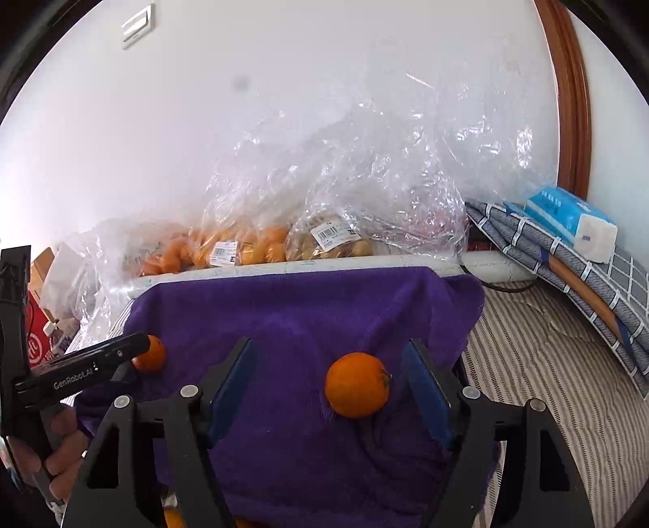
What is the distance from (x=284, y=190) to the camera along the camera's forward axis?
0.34 m

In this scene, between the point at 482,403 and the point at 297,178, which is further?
the point at 297,178

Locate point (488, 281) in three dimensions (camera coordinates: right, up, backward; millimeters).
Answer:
(165, -5, -222)

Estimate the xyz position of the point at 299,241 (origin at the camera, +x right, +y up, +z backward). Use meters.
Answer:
(-0.037, 0.043, -0.303)

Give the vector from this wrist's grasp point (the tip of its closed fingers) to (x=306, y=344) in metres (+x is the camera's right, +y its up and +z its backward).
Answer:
(-0.021, -0.021, -0.076)

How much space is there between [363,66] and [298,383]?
1.155 ft

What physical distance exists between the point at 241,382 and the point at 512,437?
4.10 inches

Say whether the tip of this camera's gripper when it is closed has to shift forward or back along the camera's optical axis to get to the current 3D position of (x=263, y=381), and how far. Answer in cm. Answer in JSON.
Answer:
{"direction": "forward", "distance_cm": 5.4}

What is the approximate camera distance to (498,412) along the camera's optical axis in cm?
6.3

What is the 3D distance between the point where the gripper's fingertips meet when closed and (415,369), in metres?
0.05

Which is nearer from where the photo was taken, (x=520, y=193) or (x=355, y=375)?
(x=355, y=375)

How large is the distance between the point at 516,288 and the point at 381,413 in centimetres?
20.3

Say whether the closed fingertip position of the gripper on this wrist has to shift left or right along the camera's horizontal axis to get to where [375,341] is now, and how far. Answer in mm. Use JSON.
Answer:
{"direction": "right", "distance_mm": 36}

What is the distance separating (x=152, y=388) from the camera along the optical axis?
0.18 m

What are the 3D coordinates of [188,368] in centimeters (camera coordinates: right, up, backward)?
(-13.5, -8.8, -20.0)

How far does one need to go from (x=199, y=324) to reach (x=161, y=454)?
0.490 feet

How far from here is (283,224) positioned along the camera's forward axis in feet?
1.12

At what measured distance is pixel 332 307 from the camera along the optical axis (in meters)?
0.23

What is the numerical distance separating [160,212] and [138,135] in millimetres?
169

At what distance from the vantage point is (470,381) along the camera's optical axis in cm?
15.8

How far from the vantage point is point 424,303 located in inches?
7.91

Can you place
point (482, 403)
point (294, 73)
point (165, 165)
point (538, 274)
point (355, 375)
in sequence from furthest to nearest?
point (165, 165), point (294, 73), point (538, 274), point (355, 375), point (482, 403)

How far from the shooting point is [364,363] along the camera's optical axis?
144 mm

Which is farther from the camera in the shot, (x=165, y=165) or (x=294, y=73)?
(x=165, y=165)

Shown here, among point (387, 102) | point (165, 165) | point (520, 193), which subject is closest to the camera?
point (520, 193)

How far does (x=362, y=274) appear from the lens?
232 millimetres

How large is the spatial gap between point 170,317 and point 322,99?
0.35 meters
